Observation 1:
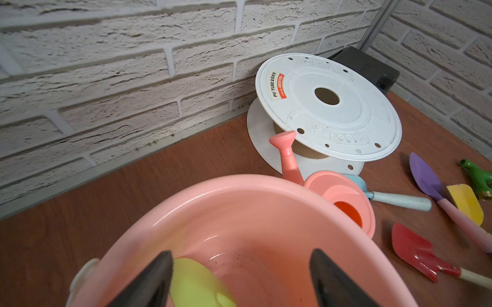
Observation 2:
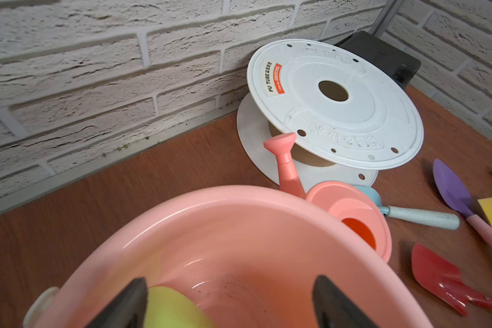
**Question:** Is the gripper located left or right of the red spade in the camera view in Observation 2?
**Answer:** left

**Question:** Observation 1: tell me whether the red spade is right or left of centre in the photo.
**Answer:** right

